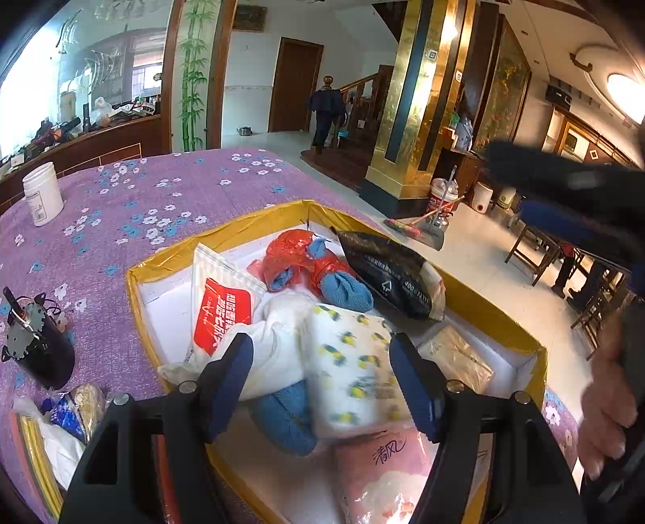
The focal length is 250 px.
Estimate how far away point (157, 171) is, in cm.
43.0
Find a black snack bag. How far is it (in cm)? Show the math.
Location: (391, 274)
Endpoints: (376, 292), (410, 249)
Size in the image = √((410 − 376)² + (292 − 249)²) = 55 px
Real size ≈ 4.8 cm
Distance from the camera = focal length × real size ÷ size in the image = 250 × 4.8 ÷ 55 = 21.8 cm
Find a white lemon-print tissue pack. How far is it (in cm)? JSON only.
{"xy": [351, 371], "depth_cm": 11.7}
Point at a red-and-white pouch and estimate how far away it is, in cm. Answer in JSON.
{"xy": [222, 306], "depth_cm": 16.5}
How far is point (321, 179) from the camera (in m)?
2.523
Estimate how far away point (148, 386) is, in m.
0.136
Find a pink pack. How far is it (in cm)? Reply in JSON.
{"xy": [387, 472], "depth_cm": 9.9}
